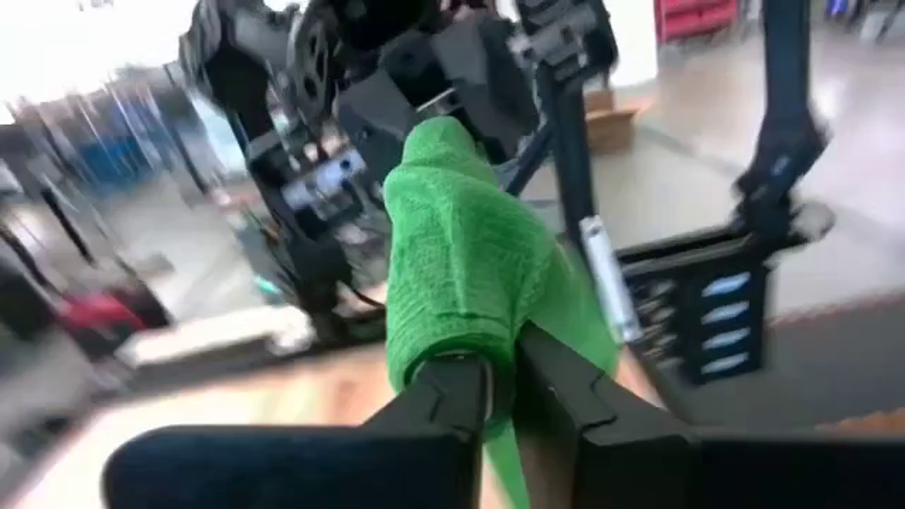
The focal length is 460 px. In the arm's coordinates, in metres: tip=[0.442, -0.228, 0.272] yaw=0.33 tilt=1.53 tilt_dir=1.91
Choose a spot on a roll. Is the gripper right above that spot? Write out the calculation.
Roll: pixel (460, 262)
Going straight down, the gripper lands at: (497, 338)
Gap right in the image ≈ -0.004 m
Gap up in the image ≈ -0.004 m
Image right, in the arm's axes = (cos(yaw), sin(yaw)) = (cos(0.33), sin(0.33)) = (0.946, 0.324)
Image up, in the arm's axes = (-sin(yaw), cos(yaw)) = (-0.324, 0.946)
Move = gap right × image right + gap up × image up = -0.004 × (0.946, 0.324) + (-0.004) × (-0.324, 0.946) = (-0.002, -0.005) m
Goal = tip + move = (0.442, -0.228) + (-0.002, -0.005) = (0.440, -0.233) m
Length of the move = √((-0.002)² + (-0.005)²) = 0.005 m
Lined up (within 0.02 m)? 0.005 < 0.02, so yes
